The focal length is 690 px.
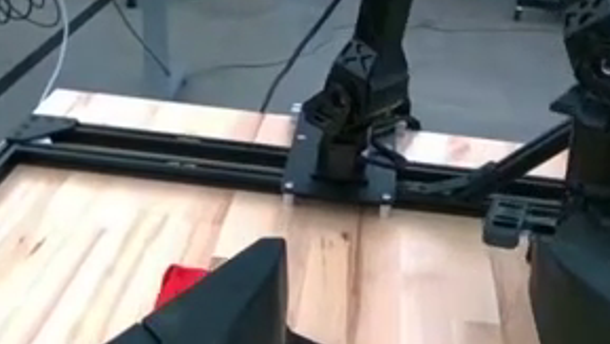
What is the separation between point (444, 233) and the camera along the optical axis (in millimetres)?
730

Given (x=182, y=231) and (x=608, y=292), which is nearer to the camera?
(x=608, y=292)

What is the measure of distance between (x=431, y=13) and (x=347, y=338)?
356.2cm

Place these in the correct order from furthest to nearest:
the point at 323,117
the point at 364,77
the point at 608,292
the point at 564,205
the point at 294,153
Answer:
the point at 294,153 → the point at 323,117 → the point at 364,77 → the point at 564,205 → the point at 608,292

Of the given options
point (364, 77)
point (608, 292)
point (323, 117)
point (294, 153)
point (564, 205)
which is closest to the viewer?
point (608, 292)

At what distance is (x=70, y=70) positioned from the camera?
2.96m

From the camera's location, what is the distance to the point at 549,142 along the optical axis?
0.71 metres

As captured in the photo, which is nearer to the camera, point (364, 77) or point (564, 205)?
point (564, 205)

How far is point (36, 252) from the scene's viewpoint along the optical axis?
665 mm

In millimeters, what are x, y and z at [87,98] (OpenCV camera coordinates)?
(-288, -99, 931)

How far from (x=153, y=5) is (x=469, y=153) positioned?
1.93m

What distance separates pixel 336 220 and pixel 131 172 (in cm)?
23.9

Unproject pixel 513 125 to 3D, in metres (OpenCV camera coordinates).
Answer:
(0.880, -0.195, 2.812)

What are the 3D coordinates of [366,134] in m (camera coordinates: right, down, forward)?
(0.067, -0.041, 0.737)

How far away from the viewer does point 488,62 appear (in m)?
3.37

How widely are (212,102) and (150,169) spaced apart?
6.659 feet

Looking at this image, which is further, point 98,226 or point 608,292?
point 98,226

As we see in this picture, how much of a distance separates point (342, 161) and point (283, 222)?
93 millimetres

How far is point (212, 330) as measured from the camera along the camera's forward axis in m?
0.07

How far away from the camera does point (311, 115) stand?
2.433 ft

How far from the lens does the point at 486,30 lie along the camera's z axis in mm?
3752

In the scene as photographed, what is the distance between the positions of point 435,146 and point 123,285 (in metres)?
0.44

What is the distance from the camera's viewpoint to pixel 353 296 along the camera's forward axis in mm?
638
